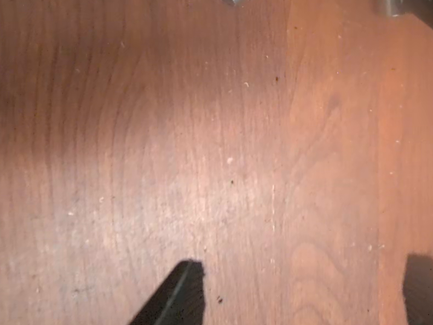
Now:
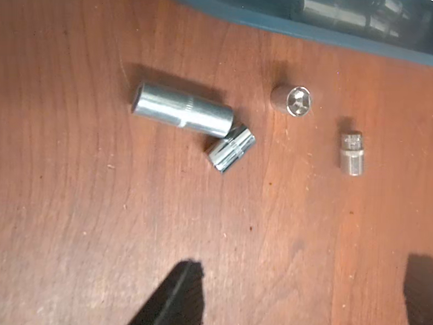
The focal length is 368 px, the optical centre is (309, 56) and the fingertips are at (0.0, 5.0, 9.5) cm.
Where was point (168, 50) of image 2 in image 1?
out of view
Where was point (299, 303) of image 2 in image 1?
[340, 167]
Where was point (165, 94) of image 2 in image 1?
out of view
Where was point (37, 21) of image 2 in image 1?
out of view
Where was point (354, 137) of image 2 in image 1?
out of view
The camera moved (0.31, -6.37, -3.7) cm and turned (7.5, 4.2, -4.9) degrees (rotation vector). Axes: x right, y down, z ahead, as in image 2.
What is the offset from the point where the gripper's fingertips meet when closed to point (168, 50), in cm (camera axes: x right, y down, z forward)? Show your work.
Match in image 1: out of view, so can't triangulate
Depth by eye ≈ 19.5 cm
Right of the camera = (x - centre x) * depth / focal length = (168 - 309) * 19.5 / 368 = -7.5 cm
Down from the camera = (y - centre y) * depth / focal length = (50 - 56) * 19.5 / 368 = -0.3 cm
From the fingertips = (right, down, depth) - fingertips = (-7.5, -0.3, 19.5) - (0.0, 5.0, 9.5) = (-7.5, -5.3, 10.0) cm
Would closing now pinch that exact spot? no
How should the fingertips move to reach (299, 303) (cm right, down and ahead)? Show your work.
Match in image 1: (340, 167)
Lens distortion: small, but non-square pixels can throw off triangulation
Depth by eye ≈ 23.9 cm
Right of the camera ≈ -0.7 cm
Down from the camera ≈ 15.0 cm
From the fingertips = (right, down, depth) - fingertips = (-0.7, 15.0, 23.9) - (0.0, 5.0, 9.5) = (-0.7, 10.0, 14.4) cm
Would closing now pinch that exact spot? no
